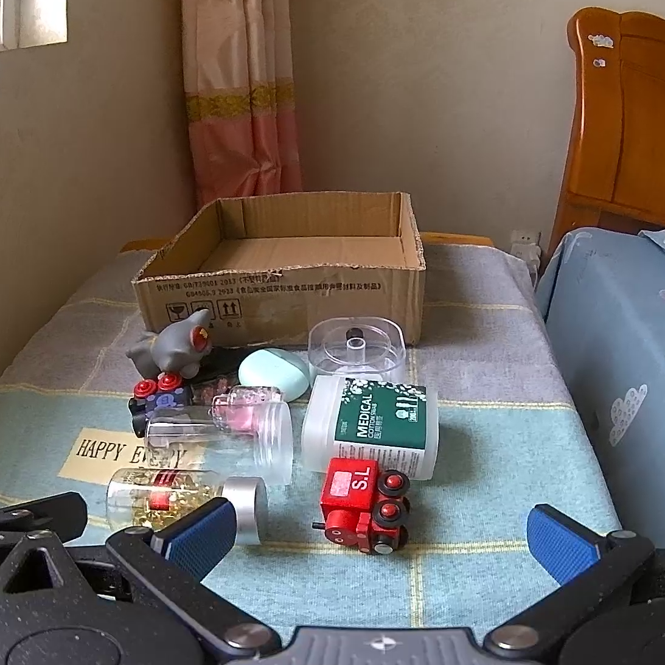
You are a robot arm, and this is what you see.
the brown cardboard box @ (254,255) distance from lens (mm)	513
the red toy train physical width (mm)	50
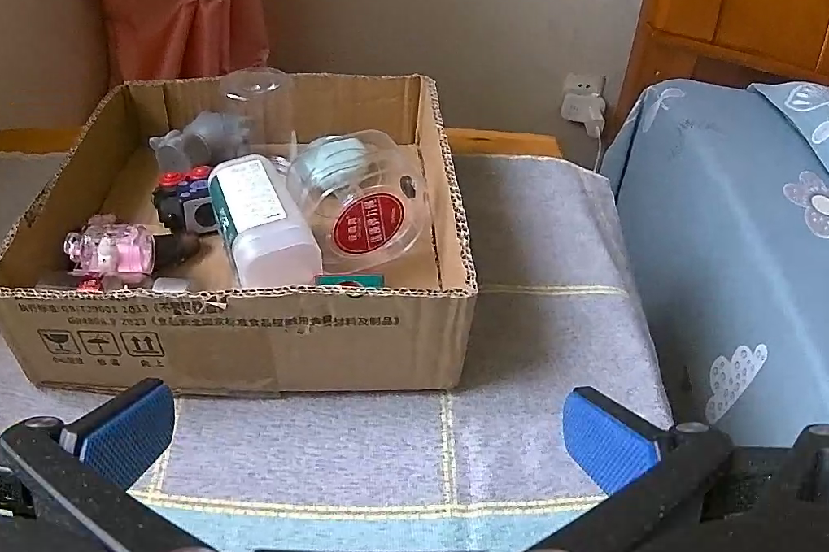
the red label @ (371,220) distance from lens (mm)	343
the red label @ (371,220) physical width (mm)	45
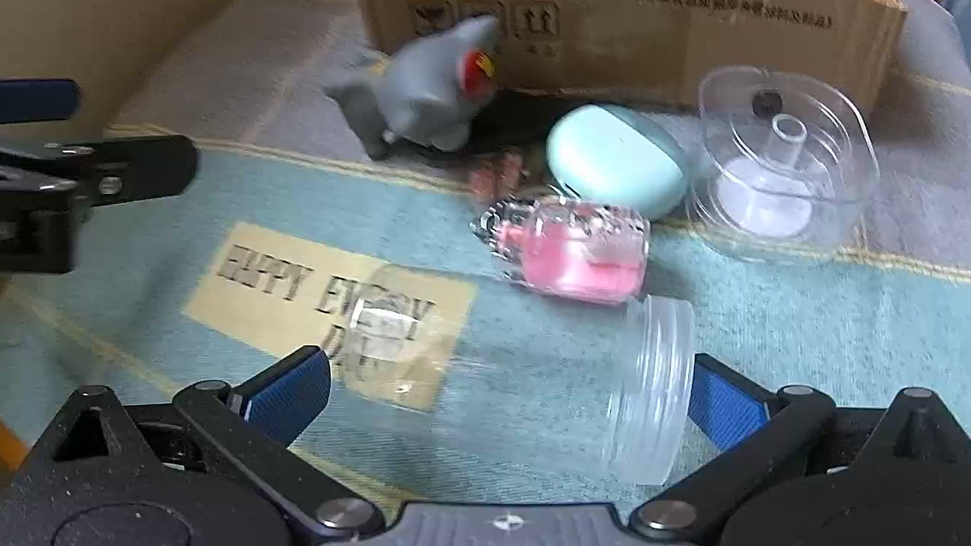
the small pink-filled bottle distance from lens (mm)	181
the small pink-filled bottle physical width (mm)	33
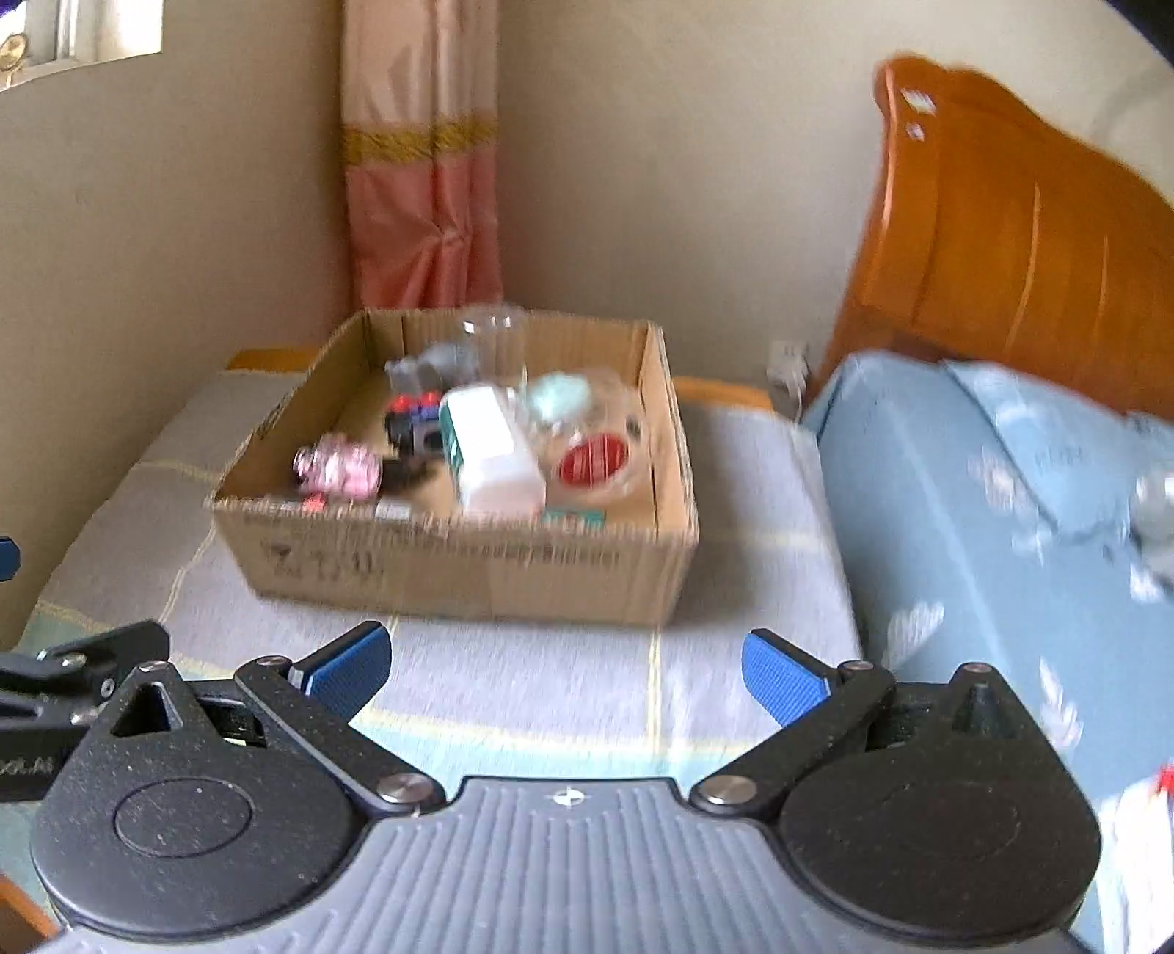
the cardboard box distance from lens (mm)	258
